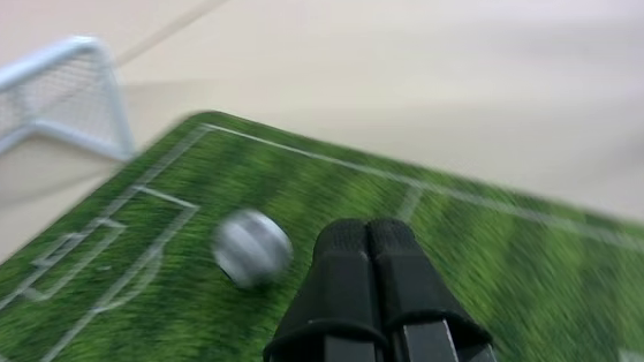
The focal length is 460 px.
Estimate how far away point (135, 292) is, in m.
0.153
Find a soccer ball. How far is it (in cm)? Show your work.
Location: (252, 249)
Edges: (225, 273), (276, 225)
Size in pixels = sqrt((276 - 225)^2 + (273 - 225)^2) = 70 px
True size ≈ 2.3 cm
Distance from the camera = focal length * true size / size in pixels = 460 * 2.3 / 70 = 15.1 cm
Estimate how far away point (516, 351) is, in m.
0.130
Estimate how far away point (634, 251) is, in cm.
15.6
